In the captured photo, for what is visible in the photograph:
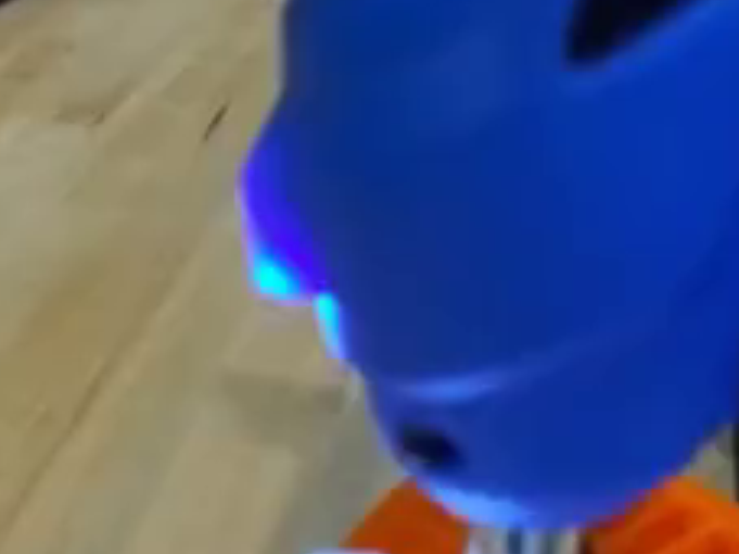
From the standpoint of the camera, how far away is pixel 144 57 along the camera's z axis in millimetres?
748

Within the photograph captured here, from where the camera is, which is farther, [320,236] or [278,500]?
[278,500]

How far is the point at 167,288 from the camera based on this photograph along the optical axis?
0.525m

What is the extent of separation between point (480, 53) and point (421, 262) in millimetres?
17

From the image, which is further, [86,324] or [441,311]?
[86,324]

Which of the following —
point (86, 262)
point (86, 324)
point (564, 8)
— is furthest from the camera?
point (86, 262)

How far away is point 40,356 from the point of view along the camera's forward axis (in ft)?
1.537

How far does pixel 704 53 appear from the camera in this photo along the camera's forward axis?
0.090 m

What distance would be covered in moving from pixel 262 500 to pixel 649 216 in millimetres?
334

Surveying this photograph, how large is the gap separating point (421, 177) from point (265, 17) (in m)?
0.765

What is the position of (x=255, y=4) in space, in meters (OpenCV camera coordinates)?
(-0.082, -0.189, 0.854)

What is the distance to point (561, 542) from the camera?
5.40 inches

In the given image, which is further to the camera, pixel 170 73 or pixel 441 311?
pixel 170 73

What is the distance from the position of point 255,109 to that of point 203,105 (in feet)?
0.101

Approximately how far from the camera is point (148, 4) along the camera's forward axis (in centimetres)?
82.9

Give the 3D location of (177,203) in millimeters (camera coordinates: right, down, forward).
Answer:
(-96, -36, 591)

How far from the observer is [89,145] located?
0.636 m

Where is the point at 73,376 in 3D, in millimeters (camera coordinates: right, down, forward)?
(-117, 39, 459)

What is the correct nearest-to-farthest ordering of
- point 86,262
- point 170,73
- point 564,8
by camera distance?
point 564,8, point 86,262, point 170,73

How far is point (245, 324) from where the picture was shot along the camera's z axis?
1.664ft

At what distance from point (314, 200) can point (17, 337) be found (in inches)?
15.91

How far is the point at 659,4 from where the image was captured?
0.089m

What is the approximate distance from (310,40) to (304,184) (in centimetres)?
1.1
